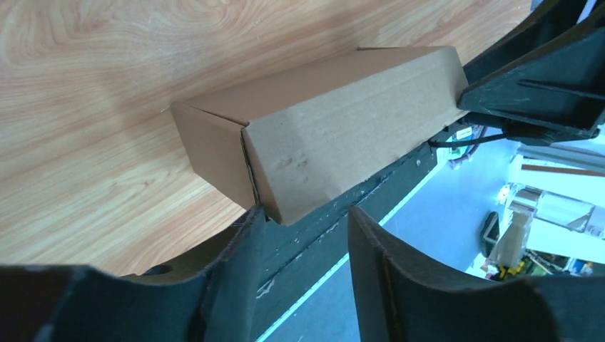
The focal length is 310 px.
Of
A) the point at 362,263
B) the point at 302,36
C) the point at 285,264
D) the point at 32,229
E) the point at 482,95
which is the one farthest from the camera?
the point at 285,264

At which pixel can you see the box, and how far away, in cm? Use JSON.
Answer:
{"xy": [336, 136], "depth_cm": 15.6}

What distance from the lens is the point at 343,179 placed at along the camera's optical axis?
0.520ft

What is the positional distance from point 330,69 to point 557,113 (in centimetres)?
15.4

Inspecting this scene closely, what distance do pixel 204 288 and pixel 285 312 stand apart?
28.6 centimetres

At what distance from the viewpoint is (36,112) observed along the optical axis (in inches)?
6.03

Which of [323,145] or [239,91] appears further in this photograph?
[239,91]

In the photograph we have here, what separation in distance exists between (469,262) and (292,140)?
0.742 metres

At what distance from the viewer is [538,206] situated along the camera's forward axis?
71.5 cm

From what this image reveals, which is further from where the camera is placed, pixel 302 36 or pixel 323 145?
pixel 302 36

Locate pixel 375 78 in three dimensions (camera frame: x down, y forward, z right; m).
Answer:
(-0.054, 0.174, 0.038)

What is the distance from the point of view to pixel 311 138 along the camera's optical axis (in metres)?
0.148

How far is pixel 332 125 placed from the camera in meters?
0.155

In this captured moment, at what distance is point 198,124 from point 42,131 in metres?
0.078

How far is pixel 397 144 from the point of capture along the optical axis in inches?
7.13

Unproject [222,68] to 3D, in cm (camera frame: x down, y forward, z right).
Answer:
(-7.2, 20.9, -5.8)

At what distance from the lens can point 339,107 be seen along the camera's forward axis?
15.8cm

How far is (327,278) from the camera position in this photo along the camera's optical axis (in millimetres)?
354
